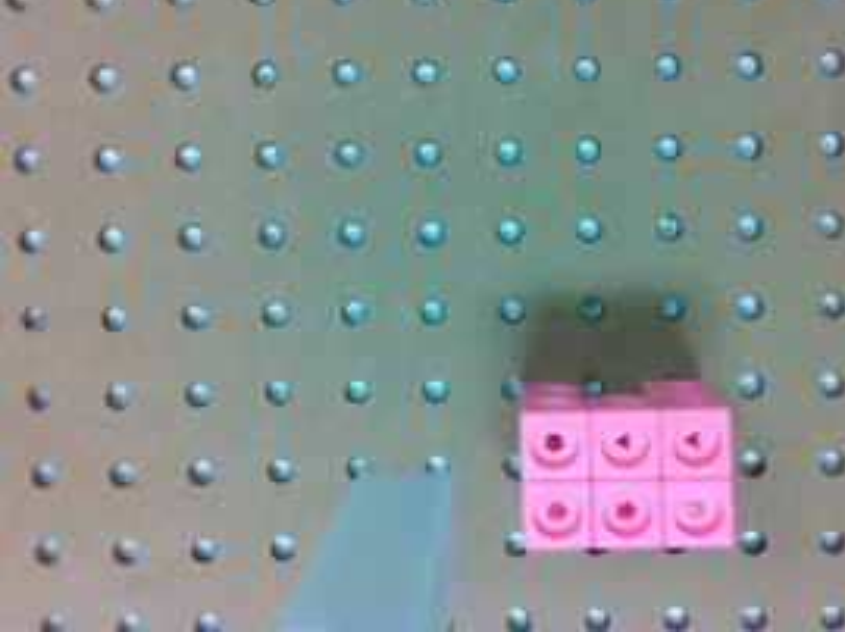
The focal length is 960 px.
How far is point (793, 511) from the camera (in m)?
0.308
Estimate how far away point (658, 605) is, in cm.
31.0
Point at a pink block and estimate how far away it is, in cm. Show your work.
Pixel: (555, 505)
Endpoints: (557, 483), (557, 549)
Size in the image = 549 - 483 = 66 px
Physical size ≈ 1.8 cm
Distance = focal length × physical size / size in the image = 960 × 1.8 / 66 = 26.2 cm
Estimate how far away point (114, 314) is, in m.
0.307
